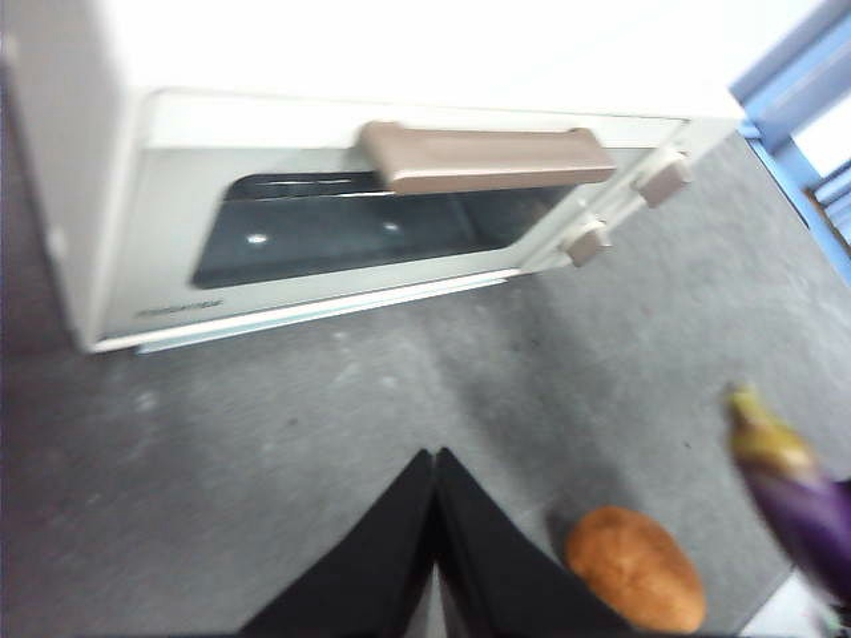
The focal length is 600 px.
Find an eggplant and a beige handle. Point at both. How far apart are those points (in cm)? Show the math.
Eggplant: at (805, 505), depth ≈ 26.4 cm
Beige handle: at (418, 160), depth ≈ 22.3 cm
Gap in the image plane ≈ 21.8 cm
Depth gap = 26.4 - 22.3 = 4.1 cm
Distance = sqrt(gap in the image plane^2 + depth gap^2) = sqrt(21.8^2 + 4.1^2) = 22.2 cm
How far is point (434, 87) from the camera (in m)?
0.224
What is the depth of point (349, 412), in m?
0.379
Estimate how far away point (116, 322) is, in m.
0.284
